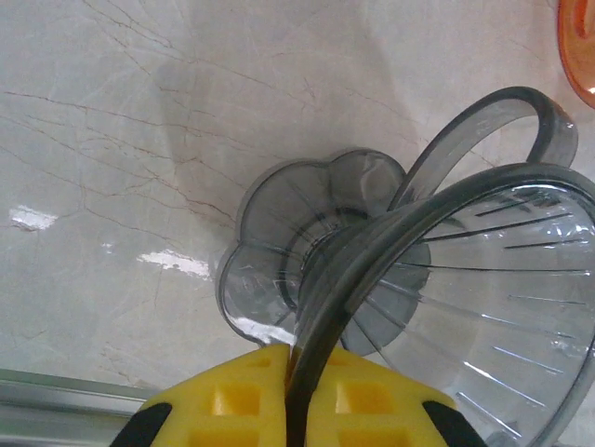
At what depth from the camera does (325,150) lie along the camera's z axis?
5.74 inches

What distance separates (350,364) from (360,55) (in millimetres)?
113

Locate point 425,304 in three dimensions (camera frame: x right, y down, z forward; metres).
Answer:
(0.059, 0.036, 0.162)

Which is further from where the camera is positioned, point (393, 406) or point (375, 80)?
point (375, 80)

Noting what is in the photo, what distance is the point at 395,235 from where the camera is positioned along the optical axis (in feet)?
0.216

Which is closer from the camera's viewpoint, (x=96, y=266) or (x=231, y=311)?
(x=96, y=266)

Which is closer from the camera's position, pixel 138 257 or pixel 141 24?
pixel 141 24

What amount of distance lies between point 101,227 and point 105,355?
5.3cm

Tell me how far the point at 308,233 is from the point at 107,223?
75 millimetres

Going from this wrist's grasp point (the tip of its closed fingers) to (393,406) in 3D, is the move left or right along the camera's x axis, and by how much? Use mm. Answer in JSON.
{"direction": "right", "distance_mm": 17}

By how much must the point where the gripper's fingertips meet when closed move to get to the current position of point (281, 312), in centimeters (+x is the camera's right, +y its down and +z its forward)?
(-0.5, 0.2, 6.3)

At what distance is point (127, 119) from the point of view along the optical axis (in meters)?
0.121

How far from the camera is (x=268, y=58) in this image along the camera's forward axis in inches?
5.06

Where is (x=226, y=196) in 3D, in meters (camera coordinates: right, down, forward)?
(-0.025, -0.011, 0.139)

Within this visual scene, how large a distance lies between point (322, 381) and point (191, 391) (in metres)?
0.024

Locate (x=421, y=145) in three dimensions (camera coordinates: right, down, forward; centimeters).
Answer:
(5.6, -3.4, 15.8)

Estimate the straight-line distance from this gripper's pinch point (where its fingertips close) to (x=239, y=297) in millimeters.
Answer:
63

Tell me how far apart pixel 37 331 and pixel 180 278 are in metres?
0.054

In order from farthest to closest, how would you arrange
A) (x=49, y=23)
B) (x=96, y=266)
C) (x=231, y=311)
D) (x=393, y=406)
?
(x=231, y=311) → (x=96, y=266) → (x=49, y=23) → (x=393, y=406)

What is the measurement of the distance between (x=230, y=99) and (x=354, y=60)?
0.164ft

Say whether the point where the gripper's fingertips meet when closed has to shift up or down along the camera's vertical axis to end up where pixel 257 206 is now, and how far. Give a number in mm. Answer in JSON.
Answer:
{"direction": "up", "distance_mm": 42}

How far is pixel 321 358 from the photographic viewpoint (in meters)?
0.065

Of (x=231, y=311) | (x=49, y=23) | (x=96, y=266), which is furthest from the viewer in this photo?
(x=231, y=311)

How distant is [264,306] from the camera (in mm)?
154

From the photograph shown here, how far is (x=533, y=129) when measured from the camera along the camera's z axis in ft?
0.577

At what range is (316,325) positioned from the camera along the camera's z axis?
0.065m

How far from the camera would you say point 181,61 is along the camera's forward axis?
0.121m
